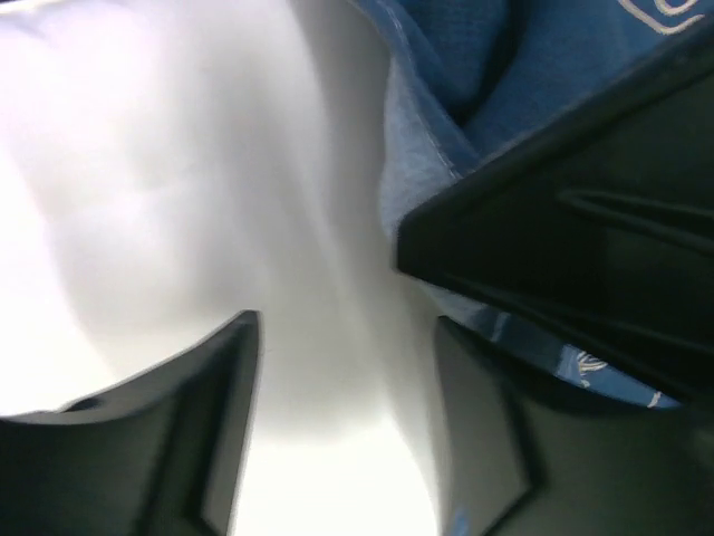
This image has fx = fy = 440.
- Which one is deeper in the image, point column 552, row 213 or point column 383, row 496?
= point column 383, row 496
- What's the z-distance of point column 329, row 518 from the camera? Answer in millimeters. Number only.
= 183
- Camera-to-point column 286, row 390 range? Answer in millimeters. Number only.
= 172
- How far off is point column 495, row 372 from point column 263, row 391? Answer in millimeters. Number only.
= 104
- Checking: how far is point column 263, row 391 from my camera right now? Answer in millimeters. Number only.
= 169
